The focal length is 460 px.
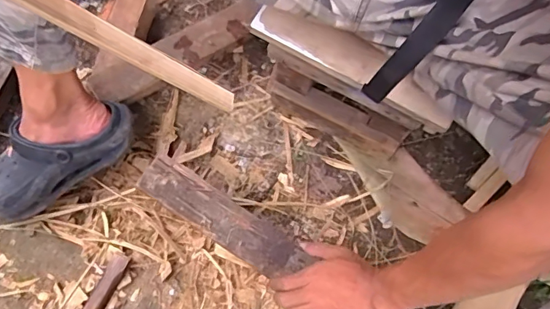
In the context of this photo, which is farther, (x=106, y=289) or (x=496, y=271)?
(x=106, y=289)

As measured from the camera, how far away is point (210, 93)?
489 millimetres

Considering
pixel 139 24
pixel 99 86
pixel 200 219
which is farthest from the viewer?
pixel 139 24

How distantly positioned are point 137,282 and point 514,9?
1.941 feet

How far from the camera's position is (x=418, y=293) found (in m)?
0.452

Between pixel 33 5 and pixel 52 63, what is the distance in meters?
0.247

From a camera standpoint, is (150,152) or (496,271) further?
(150,152)

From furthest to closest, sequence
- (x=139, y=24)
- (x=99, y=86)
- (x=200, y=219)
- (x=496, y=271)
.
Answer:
(x=139, y=24) → (x=99, y=86) → (x=200, y=219) → (x=496, y=271)

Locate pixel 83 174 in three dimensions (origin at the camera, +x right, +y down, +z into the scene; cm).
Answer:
(-29.5, 3.2, 69.0)

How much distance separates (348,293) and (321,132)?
13.77 inches

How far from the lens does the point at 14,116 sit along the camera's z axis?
0.802m

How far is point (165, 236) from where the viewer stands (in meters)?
0.719

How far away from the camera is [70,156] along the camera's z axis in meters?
0.653

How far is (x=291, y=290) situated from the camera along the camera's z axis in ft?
1.801

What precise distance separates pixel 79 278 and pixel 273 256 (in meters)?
0.314

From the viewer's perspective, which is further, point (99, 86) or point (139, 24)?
point (139, 24)

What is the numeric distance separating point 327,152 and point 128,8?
1.441 ft

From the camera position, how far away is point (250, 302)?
696mm

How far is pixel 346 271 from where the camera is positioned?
0.545m

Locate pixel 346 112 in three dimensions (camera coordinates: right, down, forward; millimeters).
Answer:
(118, -69, 775)

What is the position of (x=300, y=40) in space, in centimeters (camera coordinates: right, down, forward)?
(3.2, -14.5, 59.7)

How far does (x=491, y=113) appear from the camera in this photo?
1.377ft

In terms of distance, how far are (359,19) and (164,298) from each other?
481 mm
